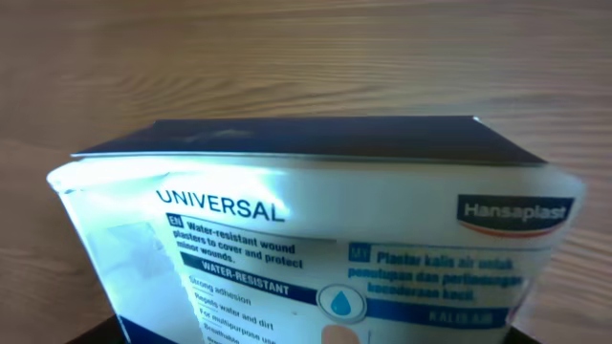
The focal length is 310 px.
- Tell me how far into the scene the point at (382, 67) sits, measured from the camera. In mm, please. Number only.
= 342
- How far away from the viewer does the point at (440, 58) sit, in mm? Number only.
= 325
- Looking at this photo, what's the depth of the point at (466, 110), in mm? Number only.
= 310
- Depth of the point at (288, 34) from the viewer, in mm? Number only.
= 384
